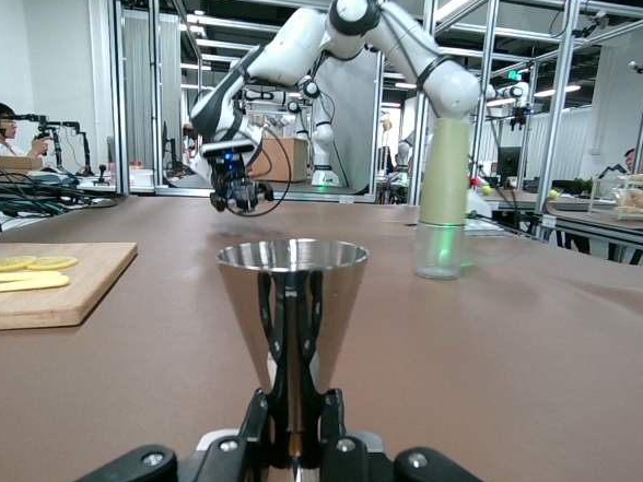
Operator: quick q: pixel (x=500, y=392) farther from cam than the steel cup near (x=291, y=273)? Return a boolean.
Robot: true
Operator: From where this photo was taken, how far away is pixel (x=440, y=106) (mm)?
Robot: That's 926 mm.
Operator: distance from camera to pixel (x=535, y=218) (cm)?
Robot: That's 191 cm.
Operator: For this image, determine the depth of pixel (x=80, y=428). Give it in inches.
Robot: 10 in or so.
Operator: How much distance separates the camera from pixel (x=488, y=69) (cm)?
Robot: Depth: 236 cm.
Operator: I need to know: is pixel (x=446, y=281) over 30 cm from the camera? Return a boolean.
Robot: true
